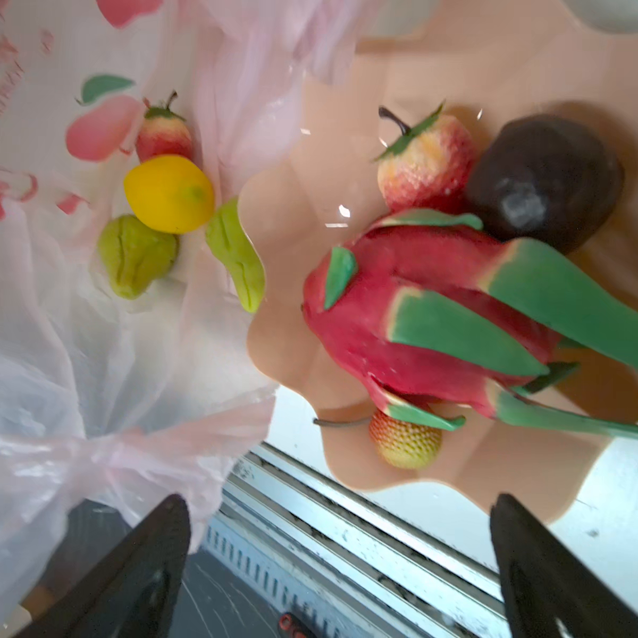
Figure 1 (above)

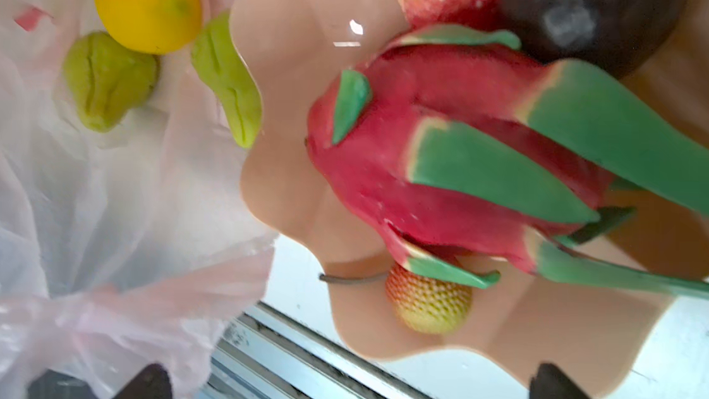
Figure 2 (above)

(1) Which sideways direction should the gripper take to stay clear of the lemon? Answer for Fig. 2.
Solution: right
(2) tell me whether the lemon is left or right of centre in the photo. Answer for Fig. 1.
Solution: left
